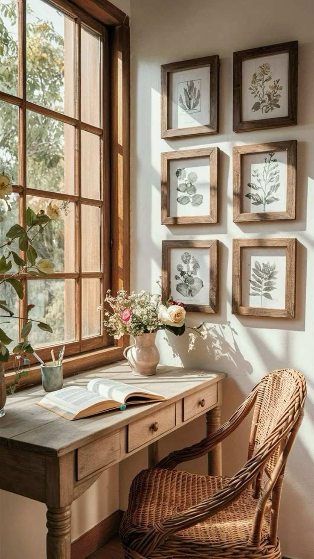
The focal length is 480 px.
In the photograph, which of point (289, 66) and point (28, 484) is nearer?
point (28, 484)

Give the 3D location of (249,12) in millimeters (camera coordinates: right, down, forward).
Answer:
(429, -1238, 2244)

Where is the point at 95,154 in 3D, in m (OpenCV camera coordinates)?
(-0.32, -0.65, 2.51)

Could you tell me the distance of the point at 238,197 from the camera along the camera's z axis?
7.41ft

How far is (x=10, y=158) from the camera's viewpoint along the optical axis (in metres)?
1.96

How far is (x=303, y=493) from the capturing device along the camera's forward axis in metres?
2.15

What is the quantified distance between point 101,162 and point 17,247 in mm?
780

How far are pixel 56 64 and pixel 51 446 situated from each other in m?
1.70

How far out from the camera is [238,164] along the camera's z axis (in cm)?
225

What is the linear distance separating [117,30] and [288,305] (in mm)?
1678

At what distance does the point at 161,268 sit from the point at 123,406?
0.97 metres

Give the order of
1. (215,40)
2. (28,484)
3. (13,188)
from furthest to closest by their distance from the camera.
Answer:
(215,40) → (13,188) → (28,484)

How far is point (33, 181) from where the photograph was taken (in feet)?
6.86

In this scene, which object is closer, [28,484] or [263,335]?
[28,484]

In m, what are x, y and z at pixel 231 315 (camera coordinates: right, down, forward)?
(0.36, 0.17, 2.33)

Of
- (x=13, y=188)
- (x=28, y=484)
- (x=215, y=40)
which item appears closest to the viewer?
(x=28, y=484)

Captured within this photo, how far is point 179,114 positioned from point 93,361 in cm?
130

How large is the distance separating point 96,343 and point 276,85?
149 centimetres

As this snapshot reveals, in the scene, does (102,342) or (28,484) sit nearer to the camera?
(28,484)

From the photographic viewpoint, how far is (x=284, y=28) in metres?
2.16

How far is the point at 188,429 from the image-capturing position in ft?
8.06

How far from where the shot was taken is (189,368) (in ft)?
8.02

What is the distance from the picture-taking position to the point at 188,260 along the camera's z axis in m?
2.43
